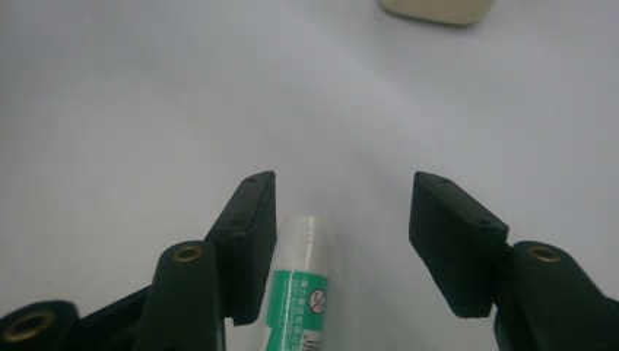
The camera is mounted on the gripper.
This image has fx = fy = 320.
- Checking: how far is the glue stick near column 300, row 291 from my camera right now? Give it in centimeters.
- Depth: 12.9 cm.
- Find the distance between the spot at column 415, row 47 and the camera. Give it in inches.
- I'd estimate 8.8 in.
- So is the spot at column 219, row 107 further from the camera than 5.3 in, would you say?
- Yes.
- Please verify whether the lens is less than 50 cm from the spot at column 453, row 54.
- Yes.
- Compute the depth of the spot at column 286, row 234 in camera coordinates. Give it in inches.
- It's about 5.8 in away.
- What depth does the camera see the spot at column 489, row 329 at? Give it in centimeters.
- It's about 14.4 cm away.
